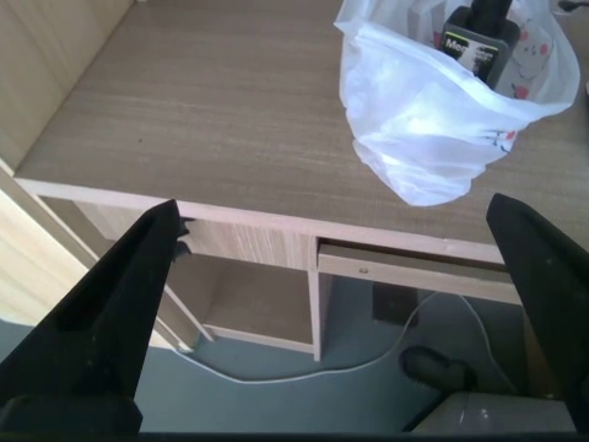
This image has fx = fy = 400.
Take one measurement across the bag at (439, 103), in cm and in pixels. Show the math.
Physical size ≈ 20.8 cm
Edges: (344, 103), (571, 103)
Apparent size = 571 - 344 = 227 px
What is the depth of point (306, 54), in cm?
50.4
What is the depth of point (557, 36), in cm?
43.2
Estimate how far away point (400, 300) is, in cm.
105.3
